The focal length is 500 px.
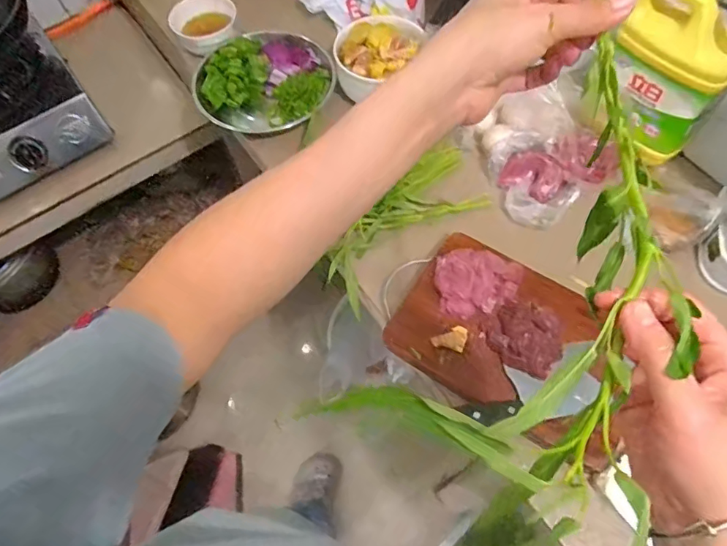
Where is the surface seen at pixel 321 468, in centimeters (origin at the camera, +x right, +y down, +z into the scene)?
(-10.7, 49.7, 127.4)

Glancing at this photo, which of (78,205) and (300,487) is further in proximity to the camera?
(300,487)

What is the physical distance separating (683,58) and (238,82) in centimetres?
61.0

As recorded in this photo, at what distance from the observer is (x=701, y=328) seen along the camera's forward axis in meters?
0.259

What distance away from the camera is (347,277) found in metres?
0.657

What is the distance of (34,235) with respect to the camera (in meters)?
0.975

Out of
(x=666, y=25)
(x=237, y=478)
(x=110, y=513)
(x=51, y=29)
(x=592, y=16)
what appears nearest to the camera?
(x=110, y=513)

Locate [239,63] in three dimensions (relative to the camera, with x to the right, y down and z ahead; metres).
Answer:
(-0.197, -0.332, 0.792)

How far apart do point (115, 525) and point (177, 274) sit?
0.465 feet

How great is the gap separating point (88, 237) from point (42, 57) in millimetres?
423

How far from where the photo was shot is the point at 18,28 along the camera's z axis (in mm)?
928

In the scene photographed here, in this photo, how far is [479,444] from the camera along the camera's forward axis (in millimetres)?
223

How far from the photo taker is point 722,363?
0.820ft

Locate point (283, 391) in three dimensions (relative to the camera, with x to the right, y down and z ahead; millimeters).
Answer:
(-230, 339, 1435)

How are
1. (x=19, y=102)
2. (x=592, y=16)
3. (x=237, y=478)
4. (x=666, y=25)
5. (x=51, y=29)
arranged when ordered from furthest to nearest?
(x=237, y=478) > (x=51, y=29) > (x=19, y=102) > (x=666, y=25) > (x=592, y=16)

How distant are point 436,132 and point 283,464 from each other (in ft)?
4.331

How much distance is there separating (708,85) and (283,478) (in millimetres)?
1322

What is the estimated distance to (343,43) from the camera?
0.728m

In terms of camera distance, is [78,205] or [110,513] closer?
[110,513]

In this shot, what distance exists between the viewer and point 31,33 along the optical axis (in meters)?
0.946

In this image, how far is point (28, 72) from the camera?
98.1cm

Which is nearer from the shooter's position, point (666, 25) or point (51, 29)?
point (666, 25)

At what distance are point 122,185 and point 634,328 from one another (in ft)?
3.294
